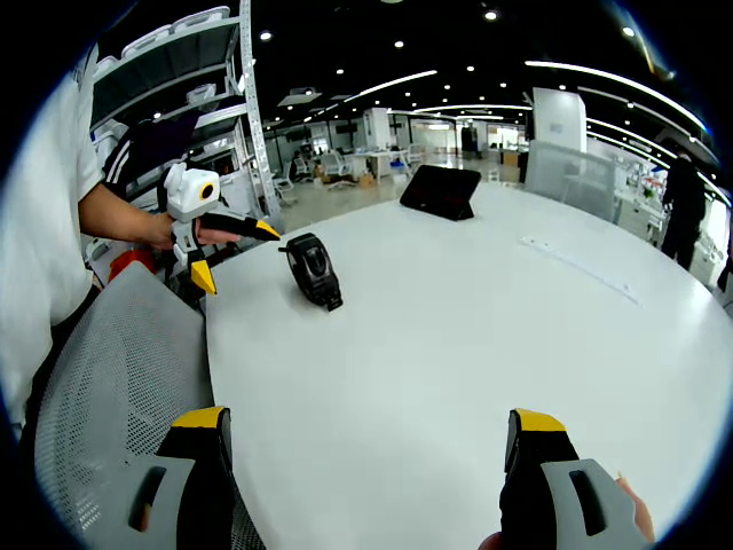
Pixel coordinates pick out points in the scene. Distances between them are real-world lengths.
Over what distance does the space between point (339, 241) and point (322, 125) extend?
5694 mm

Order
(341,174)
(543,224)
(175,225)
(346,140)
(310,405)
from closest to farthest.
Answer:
(310,405)
(175,225)
(543,224)
(341,174)
(346,140)

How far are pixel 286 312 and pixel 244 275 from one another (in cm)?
18.7

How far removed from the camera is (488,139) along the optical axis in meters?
4.33

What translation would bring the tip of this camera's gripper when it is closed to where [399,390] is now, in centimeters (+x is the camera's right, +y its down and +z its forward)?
(2.3, 2.9, 8.4)

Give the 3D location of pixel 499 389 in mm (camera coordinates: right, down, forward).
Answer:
(121, 91, 190)

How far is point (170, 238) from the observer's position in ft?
0.90

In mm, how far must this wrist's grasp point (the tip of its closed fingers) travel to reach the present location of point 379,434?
74

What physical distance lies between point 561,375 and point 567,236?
0.43m

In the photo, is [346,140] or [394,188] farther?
[346,140]

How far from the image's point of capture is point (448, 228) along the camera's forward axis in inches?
19.54

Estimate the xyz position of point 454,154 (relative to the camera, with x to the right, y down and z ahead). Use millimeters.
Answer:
(1881, -3064, 4548)

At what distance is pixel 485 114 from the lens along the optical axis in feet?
13.57

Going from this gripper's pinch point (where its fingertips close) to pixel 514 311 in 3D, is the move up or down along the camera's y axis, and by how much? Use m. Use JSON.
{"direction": "up", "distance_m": 0.037}

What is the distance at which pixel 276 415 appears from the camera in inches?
7.70

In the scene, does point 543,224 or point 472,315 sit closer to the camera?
point 472,315

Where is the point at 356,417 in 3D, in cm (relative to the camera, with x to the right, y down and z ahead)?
(-1.1, 10.9, 19.0)

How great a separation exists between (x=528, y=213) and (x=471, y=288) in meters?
0.45

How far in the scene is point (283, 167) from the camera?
4.66 metres

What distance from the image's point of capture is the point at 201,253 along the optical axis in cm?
25.0

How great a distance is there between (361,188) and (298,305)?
400.6 cm

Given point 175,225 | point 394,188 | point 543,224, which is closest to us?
point 175,225

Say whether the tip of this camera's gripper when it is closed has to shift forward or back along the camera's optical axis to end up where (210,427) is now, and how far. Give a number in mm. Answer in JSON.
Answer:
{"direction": "back", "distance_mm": 50}

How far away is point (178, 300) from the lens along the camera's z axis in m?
0.30

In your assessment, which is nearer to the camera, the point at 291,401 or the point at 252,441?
the point at 252,441

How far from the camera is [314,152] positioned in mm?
4791

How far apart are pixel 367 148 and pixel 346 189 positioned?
160.5 cm
